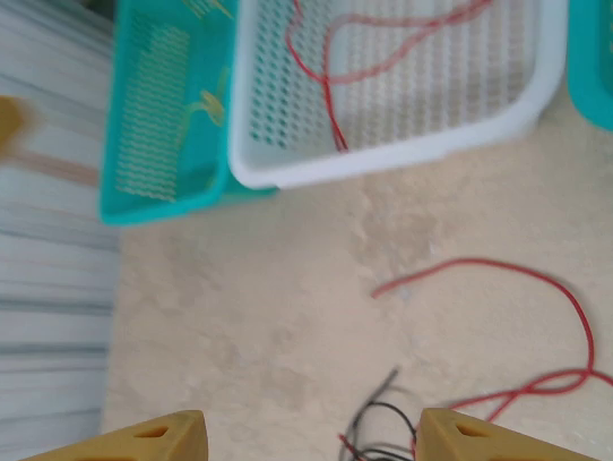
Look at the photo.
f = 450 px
In this photo, is the gripper on the right or the left side of the white basket at (474, 85)?
left
Would a 10 cm advance of the gripper leave its fingertips short of the spot where they're even with the white basket at (474, 85)?
Yes
